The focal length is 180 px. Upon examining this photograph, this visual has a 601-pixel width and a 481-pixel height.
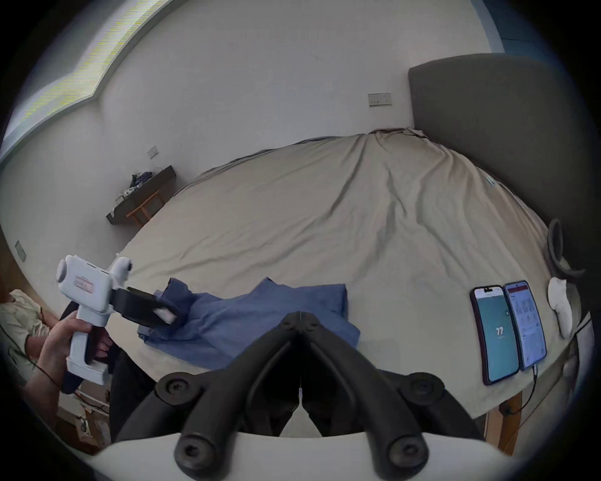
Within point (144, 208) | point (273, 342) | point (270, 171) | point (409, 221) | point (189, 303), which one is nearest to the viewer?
point (273, 342)

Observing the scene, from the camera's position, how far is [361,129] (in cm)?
112.2

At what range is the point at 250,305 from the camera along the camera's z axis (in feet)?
0.814

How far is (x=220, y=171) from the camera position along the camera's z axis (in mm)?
1256

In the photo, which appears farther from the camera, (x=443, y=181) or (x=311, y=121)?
(x=311, y=121)

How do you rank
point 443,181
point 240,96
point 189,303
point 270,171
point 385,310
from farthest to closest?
point 240,96, point 270,171, point 443,181, point 189,303, point 385,310

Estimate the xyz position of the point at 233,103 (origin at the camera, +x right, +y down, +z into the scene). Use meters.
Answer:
(-0.531, -1.086, 1.065)

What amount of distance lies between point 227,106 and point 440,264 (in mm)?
1623

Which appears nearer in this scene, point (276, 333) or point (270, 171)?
point (276, 333)

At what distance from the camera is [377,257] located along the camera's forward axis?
0.308 m

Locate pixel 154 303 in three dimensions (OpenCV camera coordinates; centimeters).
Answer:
(-24.5, 10.5, 22.1)

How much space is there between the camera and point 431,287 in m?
0.230

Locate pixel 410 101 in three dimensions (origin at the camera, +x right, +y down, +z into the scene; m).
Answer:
(0.809, -1.019, 0.871)

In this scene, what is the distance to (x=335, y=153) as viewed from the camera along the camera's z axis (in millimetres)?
833

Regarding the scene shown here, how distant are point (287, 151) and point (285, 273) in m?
1.065

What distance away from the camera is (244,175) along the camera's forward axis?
947mm

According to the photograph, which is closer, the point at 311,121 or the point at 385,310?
the point at 385,310

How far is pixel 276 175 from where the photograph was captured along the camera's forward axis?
788 millimetres

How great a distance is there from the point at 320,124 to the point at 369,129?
1.232 ft

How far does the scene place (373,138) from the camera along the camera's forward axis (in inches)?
37.28

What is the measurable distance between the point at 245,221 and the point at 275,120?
1.066 metres

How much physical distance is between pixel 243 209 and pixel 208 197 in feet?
1.293

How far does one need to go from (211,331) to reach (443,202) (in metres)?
0.581
